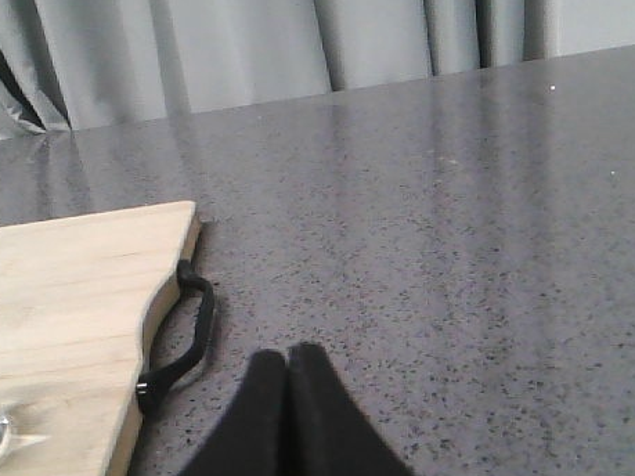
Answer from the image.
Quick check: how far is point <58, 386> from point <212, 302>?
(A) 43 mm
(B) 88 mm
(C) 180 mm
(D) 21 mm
B
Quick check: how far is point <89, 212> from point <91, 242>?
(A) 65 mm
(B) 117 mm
B
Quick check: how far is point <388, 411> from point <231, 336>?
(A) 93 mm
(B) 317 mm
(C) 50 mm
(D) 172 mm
A
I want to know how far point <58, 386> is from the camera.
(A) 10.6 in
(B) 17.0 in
A
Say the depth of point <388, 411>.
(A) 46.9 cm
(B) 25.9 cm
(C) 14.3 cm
B
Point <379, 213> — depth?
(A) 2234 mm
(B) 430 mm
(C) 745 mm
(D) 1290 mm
B
